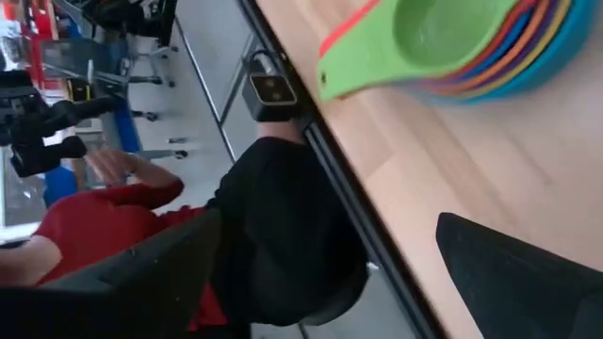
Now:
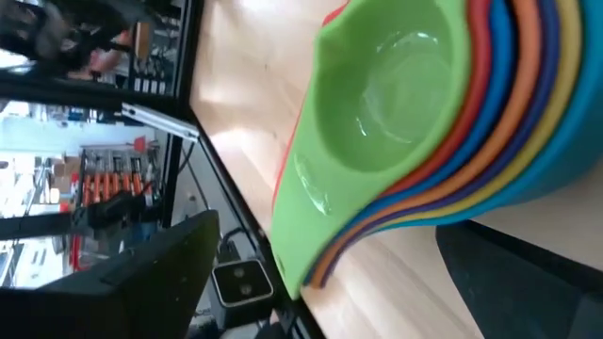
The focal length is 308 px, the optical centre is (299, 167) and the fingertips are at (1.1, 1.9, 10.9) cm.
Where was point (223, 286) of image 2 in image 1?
[260, 90]
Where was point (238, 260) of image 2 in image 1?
[265, 73]
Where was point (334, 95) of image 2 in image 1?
out of view
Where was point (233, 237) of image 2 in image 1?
[258, 56]
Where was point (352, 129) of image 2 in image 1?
out of view
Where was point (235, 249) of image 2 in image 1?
[260, 64]
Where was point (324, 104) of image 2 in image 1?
out of view
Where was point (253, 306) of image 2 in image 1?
[279, 109]
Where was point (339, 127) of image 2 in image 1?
out of view
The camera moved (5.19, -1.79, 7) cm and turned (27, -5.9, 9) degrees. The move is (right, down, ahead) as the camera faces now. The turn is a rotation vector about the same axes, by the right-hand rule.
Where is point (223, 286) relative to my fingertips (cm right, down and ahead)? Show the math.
In image 1: (260, 90)
Lens distortion: small
Corrected for the turn = (260, 90) rotated by (-27, 5.9, -9) degrees = (293, 242)
Shift in x = 293 - 223 = 70 px
Pixels from centre = 293 - 299 = -6 px
Depth = (focal length · move right - pixels from centre · move ahead) / shift = (308 · 5.19 - (-6) · 7) / 70 = (1598.52 - (-42)) / 70 = 1640.52 / 70 = 23.4 cm
Right of the camera = (x - centre x) · depth / focal length = (223 - 299) · 23.4 / 308 = -5.8 cm
Down from the camera = (y - centre y) · depth / focal length = (286 - 167) · 23.4 / 308 = 9.0 cm
From the fingertips = (right, down, depth) - fingertips = (-5.8, 9.0, 23.4) - (1.1, 1.9, 10.9) = (-6.9, 7.1, 12.5) cm
If I closed now, would that point be between the fingertips? no
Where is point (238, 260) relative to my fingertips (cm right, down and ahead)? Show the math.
In image 1: (265, 73)
Lens distortion: small
Corrected for the turn = (265, 73) rotated by (-27, 5.9, -9) degrees = (295, 225)
Shift in x = 295 - 238 = 57 px
Pixels from centre = 295 - 299 = -4 px
Depth = (focal length · move right - pixels from centre · move ahead) / shift = (308 · 5.19 - (-4) · 7) / 57 = (1598.52 - (-28)) / 57 = 1626.52 / 57 = 28.5 cm
Right of the camera = (x - centre x) · depth / focal length = (238 - 299) · 28.5 / 308 = -5.6 cm
Down from the camera = (y - centre y) · depth / focal length = (260 - 167) · 28.5 / 308 = 8.6 cm
From the fingertips = (right, down, depth) - fingertips = (-5.6, 8.6, 28.5) - (1.1, 1.9, 10.9) = (-6.7, 6.7, 17.6) cm
If I closed now, would that point be between the fingertips? no
